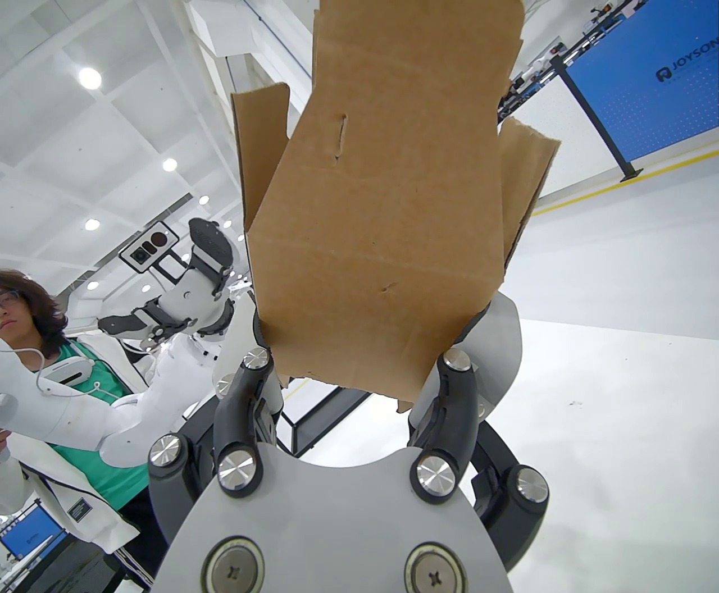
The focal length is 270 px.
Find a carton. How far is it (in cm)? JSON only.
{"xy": [385, 223], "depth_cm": 8.5}
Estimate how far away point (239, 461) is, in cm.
6.1
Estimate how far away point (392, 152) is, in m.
0.078
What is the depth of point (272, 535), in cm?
5.1
